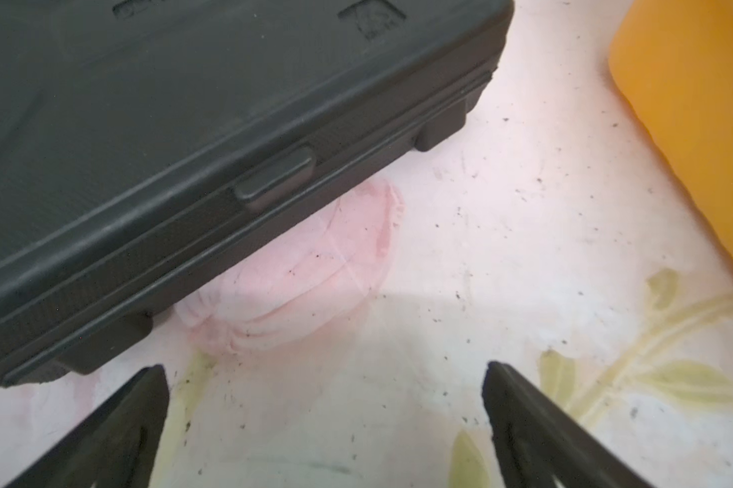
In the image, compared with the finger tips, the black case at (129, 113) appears higher.
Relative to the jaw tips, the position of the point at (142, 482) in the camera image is lower.
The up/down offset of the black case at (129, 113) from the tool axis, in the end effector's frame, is 6.0 cm up.
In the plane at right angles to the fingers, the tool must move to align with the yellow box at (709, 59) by 13.7 cm right and 7.4 cm up.
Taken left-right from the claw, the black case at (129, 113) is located 6.4 cm left.
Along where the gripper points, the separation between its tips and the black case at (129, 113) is 4.7 cm.
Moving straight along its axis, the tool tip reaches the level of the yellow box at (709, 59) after 6.4 cm.
